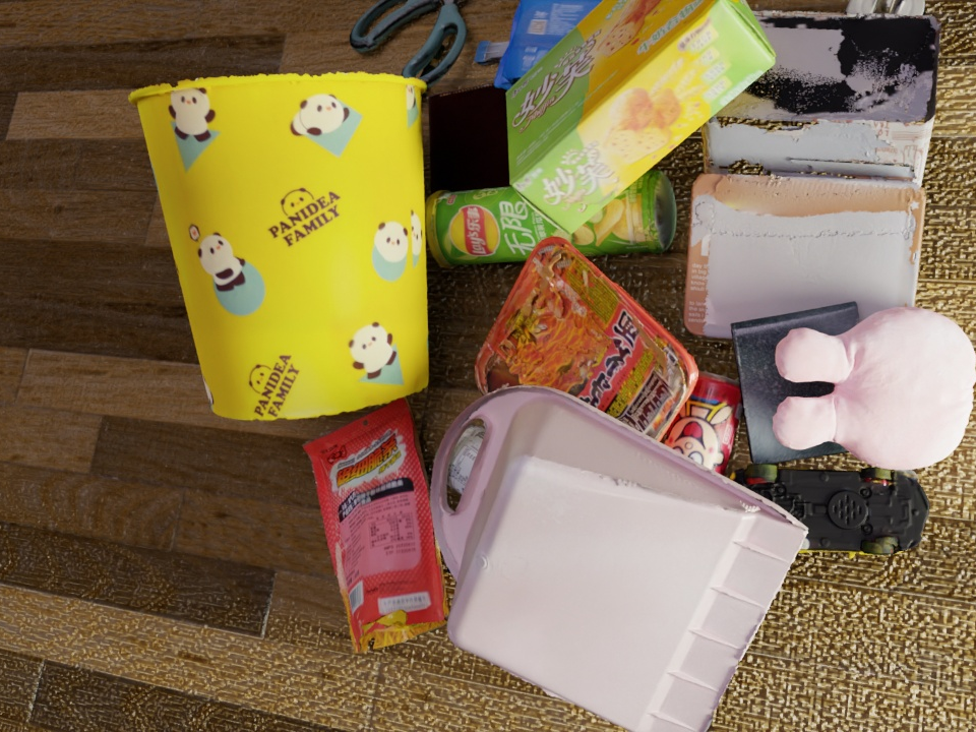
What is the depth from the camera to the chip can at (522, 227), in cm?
82.7
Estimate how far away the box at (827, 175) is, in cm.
73.5
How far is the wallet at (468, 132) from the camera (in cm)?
90.2
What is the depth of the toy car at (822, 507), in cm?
71.6
